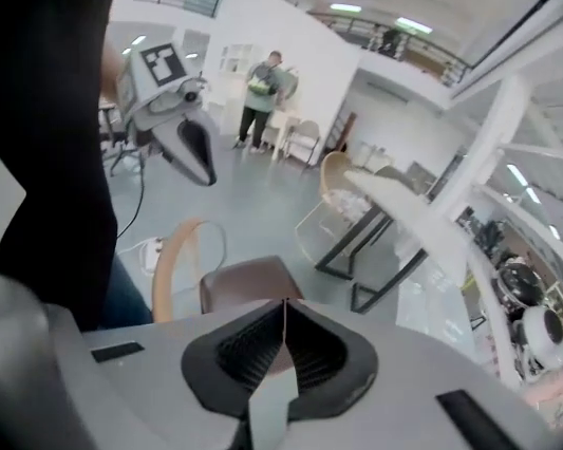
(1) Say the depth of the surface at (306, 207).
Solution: I'd estimate 179.7 centimetres.
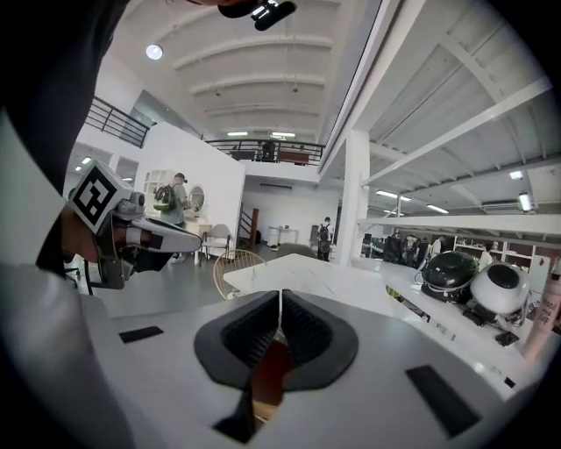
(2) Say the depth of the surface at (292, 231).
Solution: I'd estimate 465.5 centimetres.
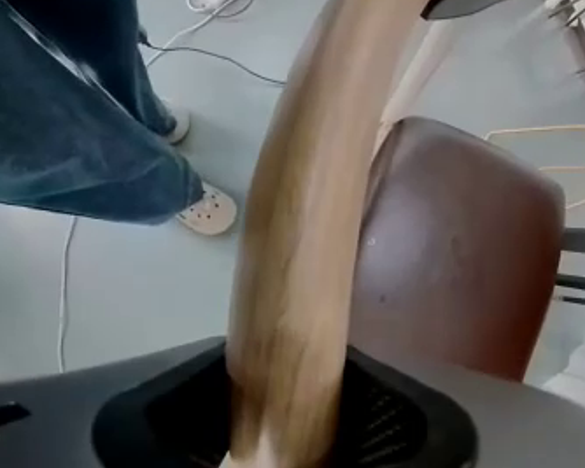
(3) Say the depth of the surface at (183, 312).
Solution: I'd estimate 65.6 centimetres.
